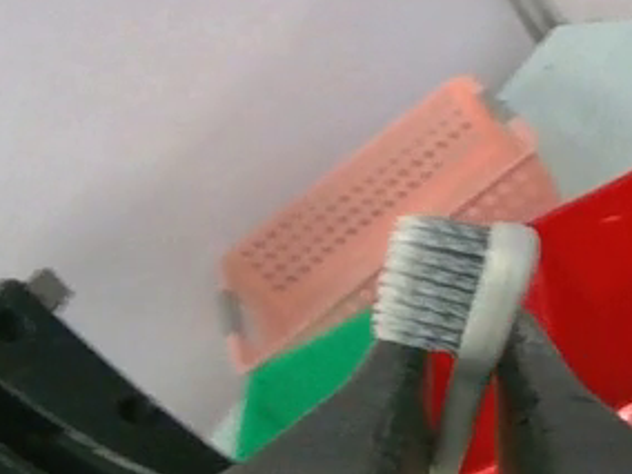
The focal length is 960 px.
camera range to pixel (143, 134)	87 cm.
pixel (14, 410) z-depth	21 cm.
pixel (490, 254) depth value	12 cm.
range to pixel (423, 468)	11 cm.
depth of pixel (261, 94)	92 cm.
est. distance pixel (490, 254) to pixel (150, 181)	78 cm.
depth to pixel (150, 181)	88 cm.
